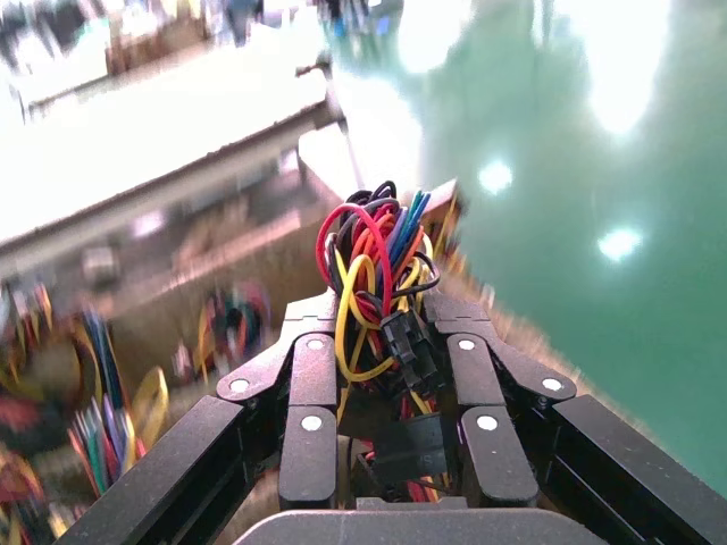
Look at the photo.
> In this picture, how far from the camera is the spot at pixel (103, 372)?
The depth is 11.7 inches.
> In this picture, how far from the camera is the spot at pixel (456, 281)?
The depth is 10.8 inches.
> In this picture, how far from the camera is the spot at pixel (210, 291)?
The depth is 12.9 inches.
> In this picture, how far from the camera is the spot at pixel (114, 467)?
The depth is 6.9 inches.
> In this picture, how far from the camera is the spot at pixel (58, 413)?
The depth is 11.4 inches.
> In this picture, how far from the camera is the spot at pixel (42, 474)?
The depth is 9.6 inches.
